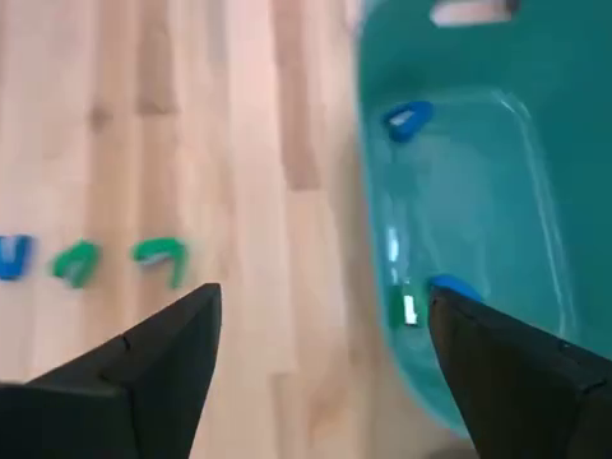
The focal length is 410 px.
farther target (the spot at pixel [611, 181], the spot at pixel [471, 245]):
The spot at pixel [471, 245].
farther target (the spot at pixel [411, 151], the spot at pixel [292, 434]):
The spot at pixel [411, 151].
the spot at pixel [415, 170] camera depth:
0.361 m.
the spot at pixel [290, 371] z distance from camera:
0.326 m.
